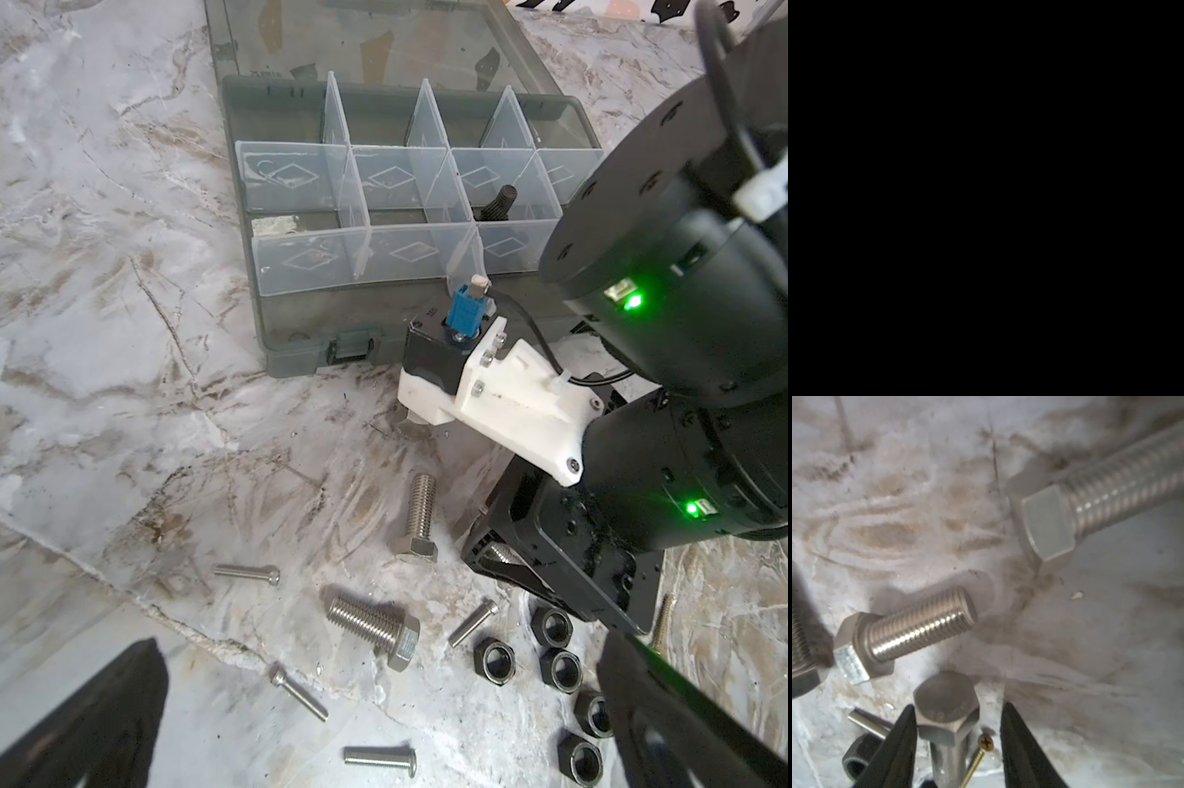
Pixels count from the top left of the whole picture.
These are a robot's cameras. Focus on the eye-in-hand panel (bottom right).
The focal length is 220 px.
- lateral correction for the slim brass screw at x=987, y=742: Right.
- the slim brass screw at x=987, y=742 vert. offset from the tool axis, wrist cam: Down: 1.5 cm.
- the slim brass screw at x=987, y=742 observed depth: 10.0 cm.
